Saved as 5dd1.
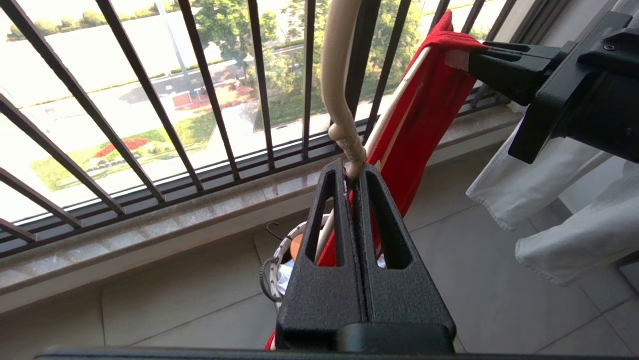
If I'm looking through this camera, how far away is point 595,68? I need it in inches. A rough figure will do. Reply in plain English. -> The depth is 7 inches.
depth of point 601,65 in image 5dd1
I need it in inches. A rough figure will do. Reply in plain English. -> About 7 inches.
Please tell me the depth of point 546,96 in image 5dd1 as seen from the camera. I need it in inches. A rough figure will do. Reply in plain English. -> It's about 7 inches away.
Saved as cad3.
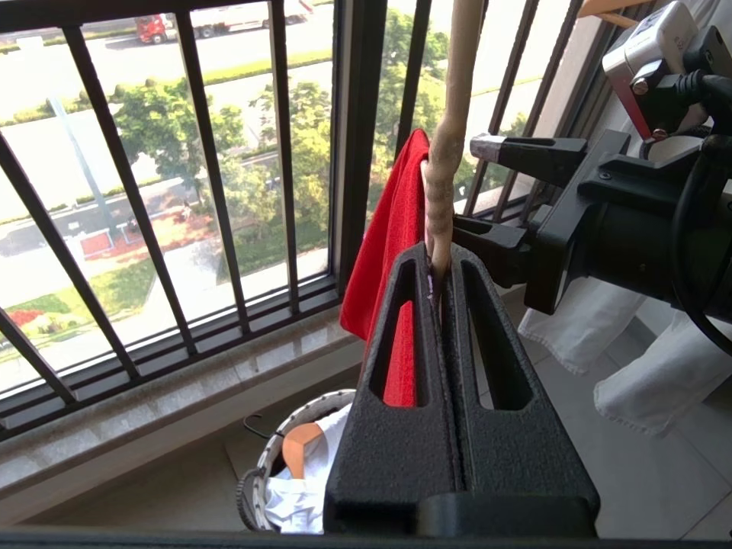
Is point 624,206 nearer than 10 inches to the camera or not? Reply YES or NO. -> YES
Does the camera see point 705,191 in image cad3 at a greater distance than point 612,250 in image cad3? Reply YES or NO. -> NO
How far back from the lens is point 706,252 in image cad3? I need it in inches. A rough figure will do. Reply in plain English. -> Roughly 8 inches.
